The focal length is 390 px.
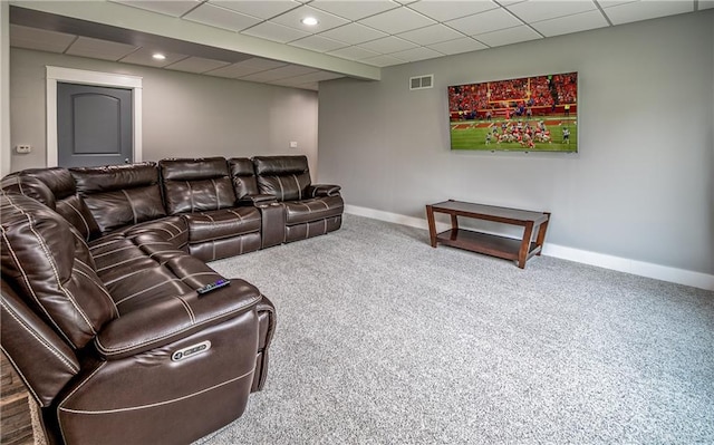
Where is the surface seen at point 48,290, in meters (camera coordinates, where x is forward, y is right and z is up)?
(1.21, -0.95, -0.21)

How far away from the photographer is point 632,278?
378 centimetres

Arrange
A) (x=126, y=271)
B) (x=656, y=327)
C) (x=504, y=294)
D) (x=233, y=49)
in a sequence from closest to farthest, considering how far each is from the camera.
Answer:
1. (x=126, y=271)
2. (x=656, y=327)
3. (x=504, y=294)
4. (x=233, y=49)

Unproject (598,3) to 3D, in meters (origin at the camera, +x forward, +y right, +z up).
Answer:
(3.23, 1.98, 1.80)

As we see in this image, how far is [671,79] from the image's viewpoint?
3545 mm

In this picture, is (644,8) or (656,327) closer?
(656,327)

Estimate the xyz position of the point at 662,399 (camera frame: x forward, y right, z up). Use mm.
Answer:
(1967, 1524, -886)

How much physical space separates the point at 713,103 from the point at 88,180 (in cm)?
544

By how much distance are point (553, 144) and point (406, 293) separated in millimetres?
2420

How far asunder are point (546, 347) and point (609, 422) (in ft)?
2.17

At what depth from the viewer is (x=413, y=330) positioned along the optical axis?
262 cm

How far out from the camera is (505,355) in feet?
7.70

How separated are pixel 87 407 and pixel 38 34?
4.90 m

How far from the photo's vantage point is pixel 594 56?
3.95 metres

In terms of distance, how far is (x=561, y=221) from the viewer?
4348 mm

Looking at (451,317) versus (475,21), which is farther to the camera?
(475,21)

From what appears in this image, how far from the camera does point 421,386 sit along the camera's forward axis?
203 centimetres

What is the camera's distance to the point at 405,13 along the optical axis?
355 cm

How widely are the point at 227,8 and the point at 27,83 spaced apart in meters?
3.44

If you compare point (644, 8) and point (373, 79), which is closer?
point (644, 8)

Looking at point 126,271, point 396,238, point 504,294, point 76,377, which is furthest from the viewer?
point 396,238

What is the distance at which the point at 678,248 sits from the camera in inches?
144

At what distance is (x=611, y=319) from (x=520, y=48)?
10.2ft
